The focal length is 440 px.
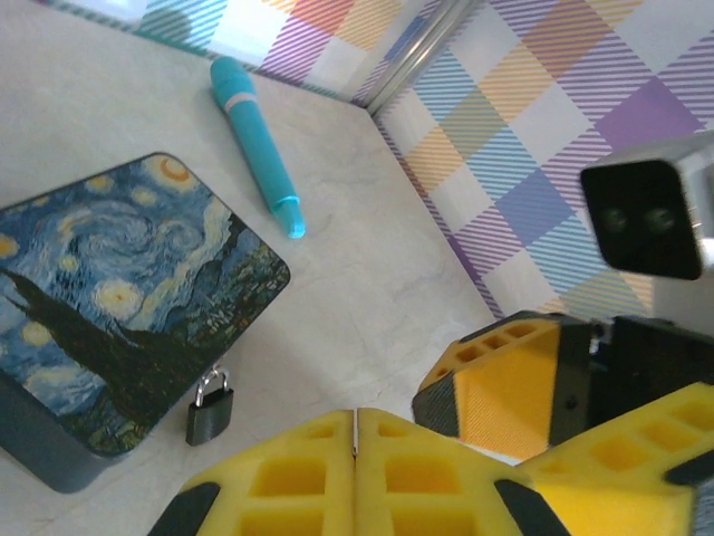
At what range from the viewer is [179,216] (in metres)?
0.28

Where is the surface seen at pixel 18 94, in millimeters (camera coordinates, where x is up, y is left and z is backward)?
(139, 264, -345)

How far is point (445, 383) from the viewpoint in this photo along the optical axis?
153 mm

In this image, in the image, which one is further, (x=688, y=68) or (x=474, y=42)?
(x=474, y=42)

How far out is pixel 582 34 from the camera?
2.002ft

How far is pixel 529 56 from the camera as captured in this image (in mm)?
659

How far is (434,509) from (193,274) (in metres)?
0.23

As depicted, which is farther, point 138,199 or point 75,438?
point 138,199

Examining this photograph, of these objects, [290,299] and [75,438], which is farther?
[290,299]

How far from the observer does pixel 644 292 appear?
0.58m

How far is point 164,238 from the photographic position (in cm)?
26.3

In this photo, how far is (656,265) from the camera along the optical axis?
143 millimetres

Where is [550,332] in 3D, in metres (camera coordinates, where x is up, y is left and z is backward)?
(-0.023, -0.075, -0.163)

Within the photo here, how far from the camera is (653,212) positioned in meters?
0.14

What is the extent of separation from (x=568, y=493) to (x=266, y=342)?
29.6cm

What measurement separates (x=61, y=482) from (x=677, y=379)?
272mm

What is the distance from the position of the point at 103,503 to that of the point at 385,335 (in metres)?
0.29

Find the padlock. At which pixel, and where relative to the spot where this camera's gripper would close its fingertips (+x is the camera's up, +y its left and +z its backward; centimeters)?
[210,405], offset (-5.0, 8.8, -17.9)
